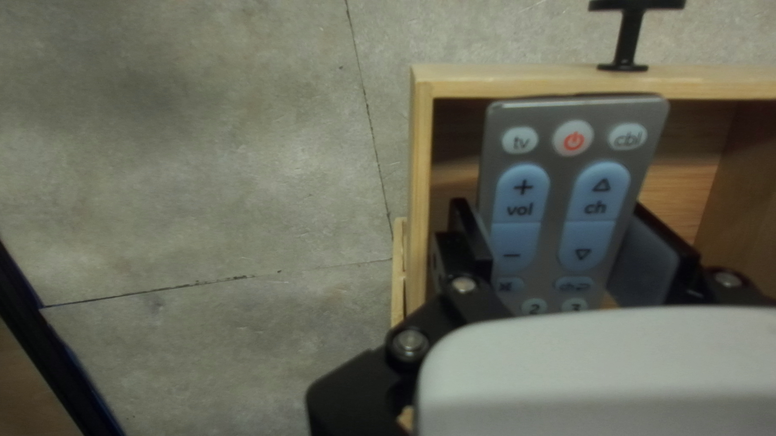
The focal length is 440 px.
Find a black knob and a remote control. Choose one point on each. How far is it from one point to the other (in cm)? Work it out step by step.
Black knob: pixel (626, 47), depth ≈ 15.8 cm
Remote control: pixel (570, 145), depth ≈ 12.0 cm
Offset in the image plane ≈ 5.6 cm
Depth offset = 15.8 - 12.0 = 3.8 cm
Distance = √(offset in the image plane² + depth offset²) = √(5.6² + 3.8²) = 6.8 cm
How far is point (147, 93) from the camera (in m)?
0.29
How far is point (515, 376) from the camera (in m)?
0.07
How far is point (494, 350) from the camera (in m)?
0.08
